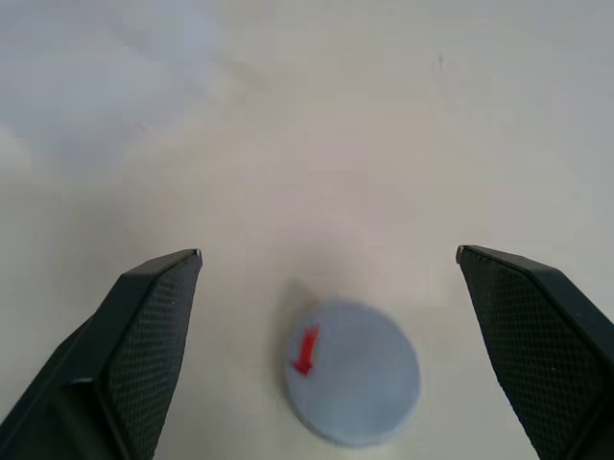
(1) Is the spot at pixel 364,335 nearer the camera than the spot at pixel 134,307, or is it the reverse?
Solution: the spot at pixel 134,307
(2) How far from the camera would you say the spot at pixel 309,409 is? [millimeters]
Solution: 120 mm
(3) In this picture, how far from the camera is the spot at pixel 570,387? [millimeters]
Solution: 61 mm
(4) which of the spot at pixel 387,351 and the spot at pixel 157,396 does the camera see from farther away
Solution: the spot at pixel 387,351
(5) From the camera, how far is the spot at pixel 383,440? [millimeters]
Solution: 117 mm
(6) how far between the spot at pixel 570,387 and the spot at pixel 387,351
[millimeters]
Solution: 70 mm
